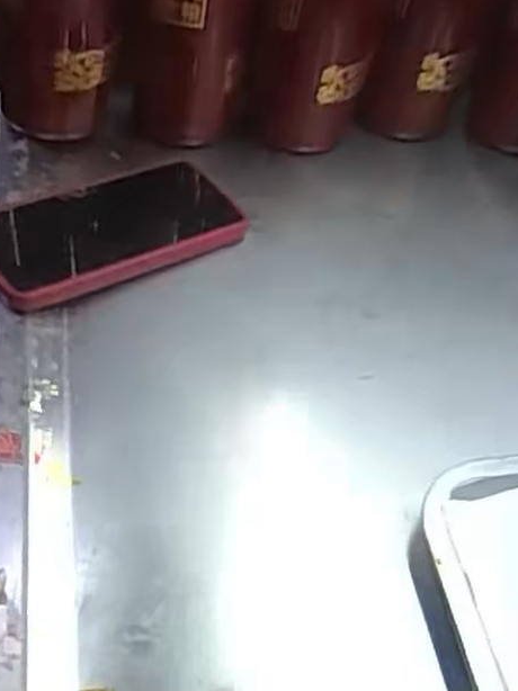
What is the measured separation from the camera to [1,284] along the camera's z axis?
0.502 meters

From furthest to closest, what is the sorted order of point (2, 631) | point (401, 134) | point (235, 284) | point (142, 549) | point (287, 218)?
point (401, 134)
point (287, 218)
point (235, 284)
point (142, 549)
point (2, 631)

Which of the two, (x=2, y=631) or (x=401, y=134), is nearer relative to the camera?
(x=2, y=631)

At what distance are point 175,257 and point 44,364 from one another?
0.120 m

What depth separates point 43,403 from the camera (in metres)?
0.458

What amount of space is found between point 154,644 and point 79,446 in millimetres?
124

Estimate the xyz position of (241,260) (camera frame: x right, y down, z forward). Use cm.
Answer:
(-1.2, -5.3, 57.2)

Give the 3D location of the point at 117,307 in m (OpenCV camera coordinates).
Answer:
(-0.084, -0.022, 0.522)

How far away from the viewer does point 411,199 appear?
0.646 meters

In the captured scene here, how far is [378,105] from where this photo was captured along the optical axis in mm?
703

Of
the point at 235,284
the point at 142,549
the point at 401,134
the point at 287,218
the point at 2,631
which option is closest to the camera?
the point at 2,631

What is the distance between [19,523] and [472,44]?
0.491m

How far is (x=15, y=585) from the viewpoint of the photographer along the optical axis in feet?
1.237

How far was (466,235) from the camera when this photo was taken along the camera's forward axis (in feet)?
2.034

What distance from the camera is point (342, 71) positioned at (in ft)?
2.024

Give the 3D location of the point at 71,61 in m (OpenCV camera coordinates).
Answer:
(-0.122, -0.181, 0.577)

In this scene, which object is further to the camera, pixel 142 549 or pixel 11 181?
pixel 11 181

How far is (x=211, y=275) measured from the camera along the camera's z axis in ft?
1.838

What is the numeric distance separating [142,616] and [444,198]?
38.7 cm

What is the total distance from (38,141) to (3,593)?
36.1 centimetres

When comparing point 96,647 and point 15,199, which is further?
point 15,199

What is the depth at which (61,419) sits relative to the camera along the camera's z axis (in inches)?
18.07

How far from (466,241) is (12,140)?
1.044 ft
